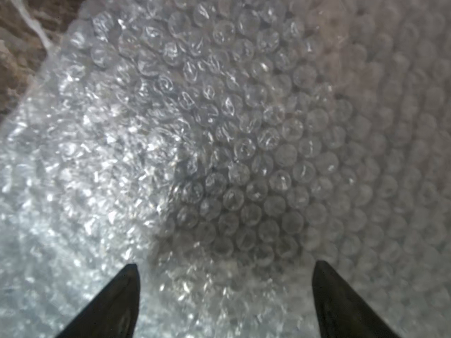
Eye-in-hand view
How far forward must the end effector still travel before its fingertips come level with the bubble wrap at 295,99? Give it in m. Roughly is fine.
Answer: 0.04 m
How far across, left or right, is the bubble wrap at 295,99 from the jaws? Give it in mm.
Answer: Right 29 mm
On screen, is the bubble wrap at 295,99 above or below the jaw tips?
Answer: Above
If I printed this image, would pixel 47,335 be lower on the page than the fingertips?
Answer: Yes
